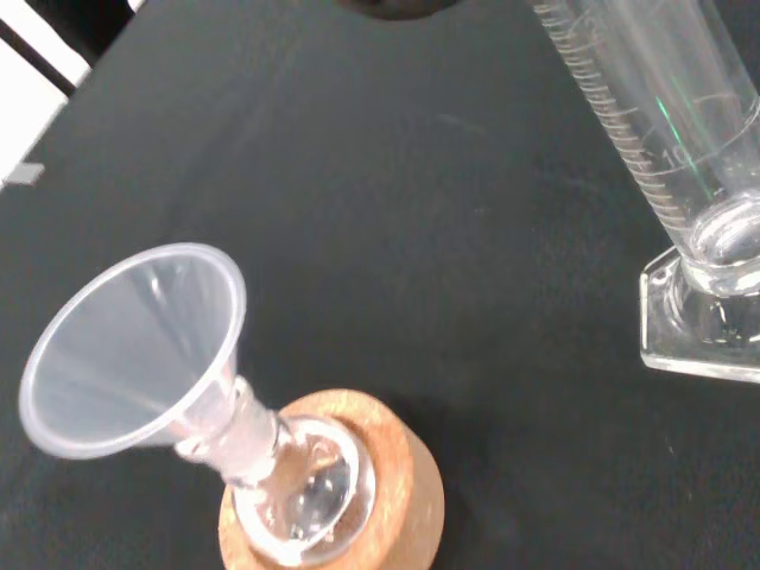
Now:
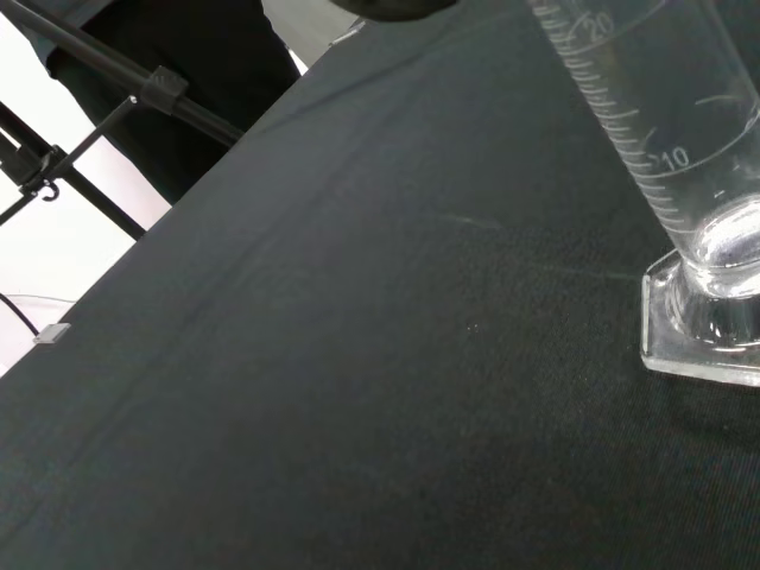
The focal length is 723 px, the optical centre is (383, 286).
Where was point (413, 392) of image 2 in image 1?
[441, 254]
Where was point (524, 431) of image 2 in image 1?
[527, 282]
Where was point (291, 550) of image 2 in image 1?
[373, 354]
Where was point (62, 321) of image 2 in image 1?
[30, 161]
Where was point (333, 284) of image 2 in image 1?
[345, 161]
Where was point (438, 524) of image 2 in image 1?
[478, 336]
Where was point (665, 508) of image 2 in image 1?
[615, 326]
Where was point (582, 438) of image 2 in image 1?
[565, 287]
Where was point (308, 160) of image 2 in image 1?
[274, 26]
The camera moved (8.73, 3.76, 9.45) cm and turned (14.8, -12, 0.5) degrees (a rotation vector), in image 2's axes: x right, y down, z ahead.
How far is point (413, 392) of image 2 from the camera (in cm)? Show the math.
Same point in image 1: (441, 254)
Lens distortion: small
With the camera's turn undone = (441, 254) rotated by (-14.8, 12, -0.5) degrees = (603, 445)
Shift in x = 603 - 413 = 190 px
Pixels from centre = 603 - 383 = 220 px
Depth = (focal length * move right - pixels from centre * move ahead) / shift = (723 * 8.73 - 220 * 9.45) / 190 = (6311.79 - 2079) / 190 = 4232.79 / 190 = 22.3 cm
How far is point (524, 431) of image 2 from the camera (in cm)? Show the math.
Same point in image 1: (527, 282)
Lens distortion: small
With the camera's turn undone = (527, 282) rotated by (-14.8, 12, -0.5) degrees = (704, 478)
Shift in x = 704 - 524 = 180 px
Pixels from centre = 704 - 383 = 321 px
Depth = (focal length * move right - pixels from centre * move ahead) / shift = (723 * 8.73 - 321 * 9.45) / 180 = (6311.79 - 3033.45) / 180 = 3278.34 / 180 = 18.2 cm
